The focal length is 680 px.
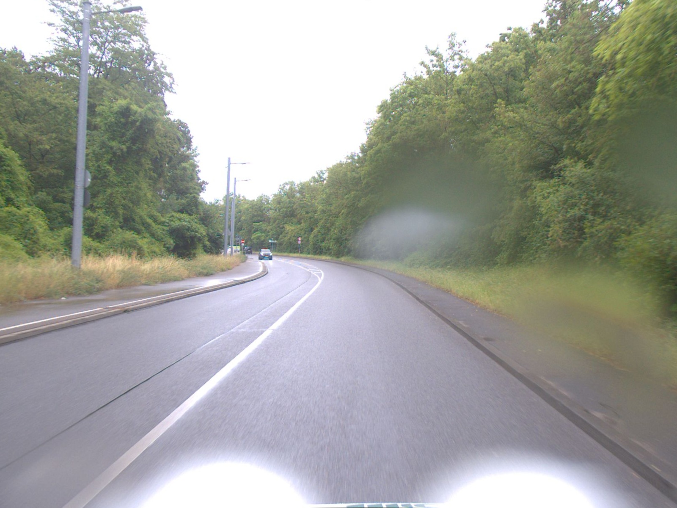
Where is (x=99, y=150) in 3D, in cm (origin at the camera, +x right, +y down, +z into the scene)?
(-1350, -558, 3911)

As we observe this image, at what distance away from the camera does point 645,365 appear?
26.9 feet

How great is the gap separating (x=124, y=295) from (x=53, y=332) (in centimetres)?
876

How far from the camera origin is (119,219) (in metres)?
39.3

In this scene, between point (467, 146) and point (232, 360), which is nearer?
point (232, 360)

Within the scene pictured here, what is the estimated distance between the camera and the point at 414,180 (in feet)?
191

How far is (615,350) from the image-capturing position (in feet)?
30.2

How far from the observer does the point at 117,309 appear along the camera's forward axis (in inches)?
659

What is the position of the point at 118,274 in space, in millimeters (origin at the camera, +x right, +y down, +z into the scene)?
(-8030, 708, 25303)

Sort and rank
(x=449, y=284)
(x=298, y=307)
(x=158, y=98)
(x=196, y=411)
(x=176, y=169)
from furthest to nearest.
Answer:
(x=176, y=169), (x=158, y=98), (x=449, y=284), (x=298, y=307), (x=196, y=411)

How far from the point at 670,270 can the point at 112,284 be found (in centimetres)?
1852

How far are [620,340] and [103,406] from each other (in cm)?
657

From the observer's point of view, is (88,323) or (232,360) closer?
(232,360)

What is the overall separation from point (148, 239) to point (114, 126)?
253 inches

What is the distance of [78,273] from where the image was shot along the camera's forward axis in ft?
68.7

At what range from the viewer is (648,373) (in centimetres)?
794

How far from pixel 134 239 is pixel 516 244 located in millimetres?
20125

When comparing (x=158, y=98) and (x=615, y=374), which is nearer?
(x=615, y=374)

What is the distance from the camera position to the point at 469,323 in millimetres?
14023

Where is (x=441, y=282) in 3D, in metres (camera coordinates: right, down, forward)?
(4.08, 1.08, 26.77)

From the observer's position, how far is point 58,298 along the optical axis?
18.9m

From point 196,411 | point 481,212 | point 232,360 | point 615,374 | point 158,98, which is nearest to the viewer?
point 196,411

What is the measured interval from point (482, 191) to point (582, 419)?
94.4 feet
